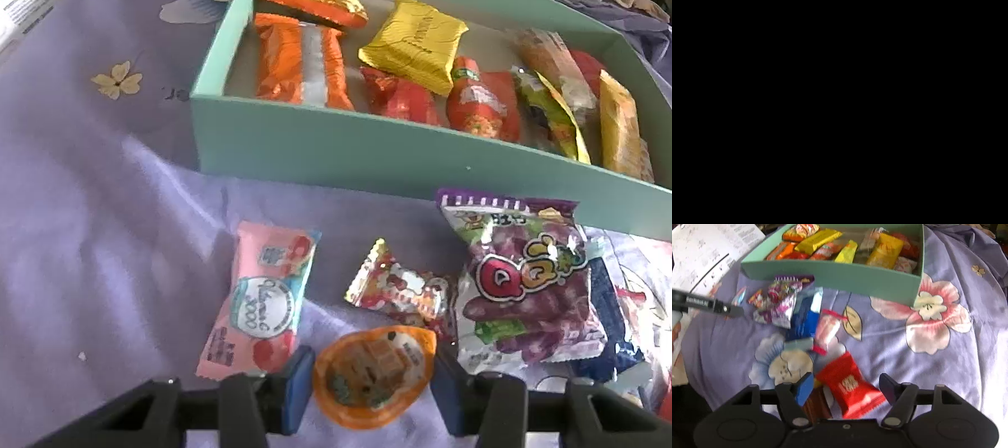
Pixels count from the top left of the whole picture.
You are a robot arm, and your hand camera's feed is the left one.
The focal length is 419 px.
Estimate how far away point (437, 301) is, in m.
0.20
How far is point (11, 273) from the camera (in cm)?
16.0
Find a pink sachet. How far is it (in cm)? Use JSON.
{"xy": [263, 300], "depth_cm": 17.5}
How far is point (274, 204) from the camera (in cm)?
21.5
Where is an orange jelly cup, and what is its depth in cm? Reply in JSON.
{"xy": [372, 382], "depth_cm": 13.5}
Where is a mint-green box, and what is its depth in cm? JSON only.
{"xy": [422, 159], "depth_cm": 20.9}
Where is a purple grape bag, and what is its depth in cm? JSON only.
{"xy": [523, 288], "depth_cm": 20.6}
